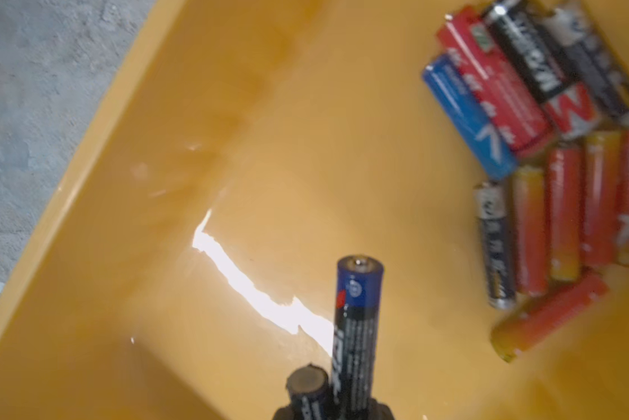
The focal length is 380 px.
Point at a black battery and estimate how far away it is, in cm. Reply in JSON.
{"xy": [359, 267], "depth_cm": 9.7}
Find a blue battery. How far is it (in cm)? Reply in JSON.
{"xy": [442, 77], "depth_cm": 13.0}
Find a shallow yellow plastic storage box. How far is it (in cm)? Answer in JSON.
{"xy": [273, 150], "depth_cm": 15.3}
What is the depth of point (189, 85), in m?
0.108
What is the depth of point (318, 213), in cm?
15.4
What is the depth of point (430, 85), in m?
0.133
